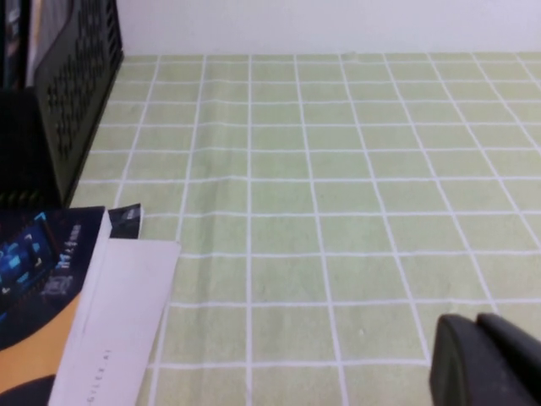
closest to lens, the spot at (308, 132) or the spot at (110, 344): spot at (110, 344)
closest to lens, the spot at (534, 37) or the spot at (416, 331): spot at (416, 331)
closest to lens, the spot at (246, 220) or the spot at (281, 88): spot at (246, 220)
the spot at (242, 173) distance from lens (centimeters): 39.2
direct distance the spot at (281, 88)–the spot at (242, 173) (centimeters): 13.8
